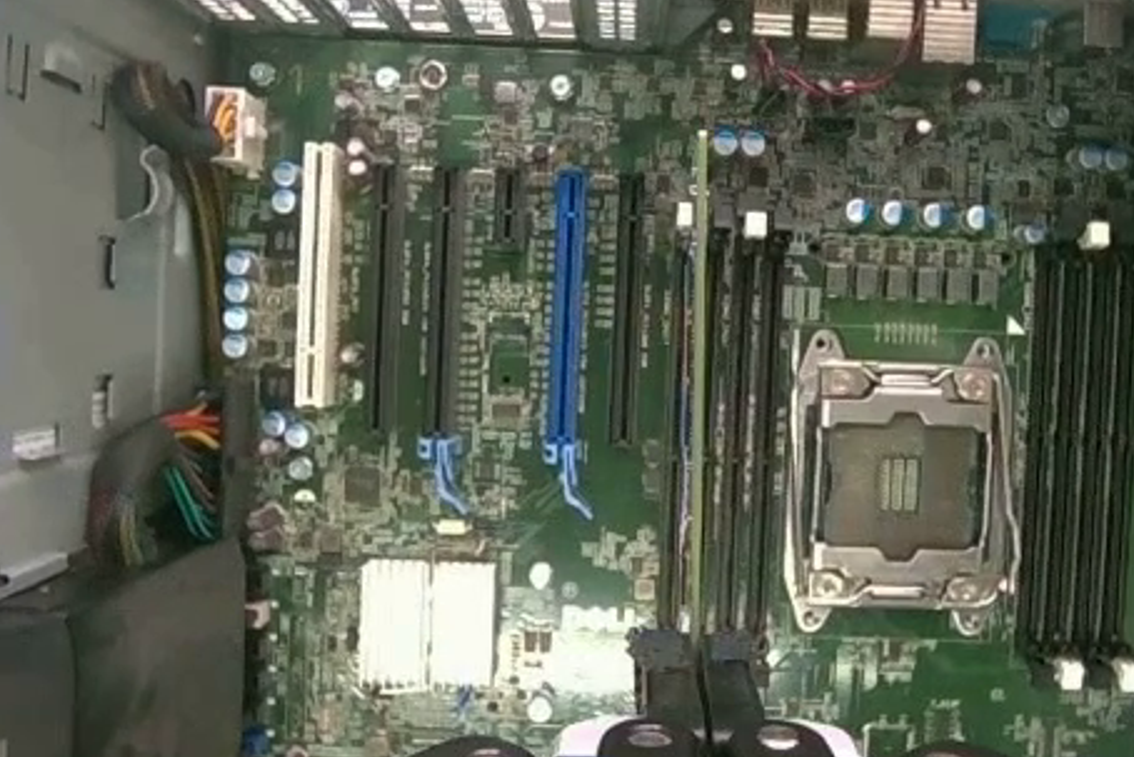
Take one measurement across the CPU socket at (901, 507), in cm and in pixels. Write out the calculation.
Real size ≈ 8.3 cm
Opposite edges: (901, 363), (901, 605)
Size in the image = 605 − 363 = 242 px
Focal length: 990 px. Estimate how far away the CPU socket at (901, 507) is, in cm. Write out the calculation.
Depth = focal length × real size / size in the image = 990 × 8.3 / 242 = 34.0 cm
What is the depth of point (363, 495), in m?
0.332
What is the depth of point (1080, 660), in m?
0.327
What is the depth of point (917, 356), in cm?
33.7
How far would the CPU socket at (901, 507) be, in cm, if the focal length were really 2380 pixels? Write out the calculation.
Depth = focal length × real size / size in the image = 2380 × 8.3 / 242 = 81.6 cm
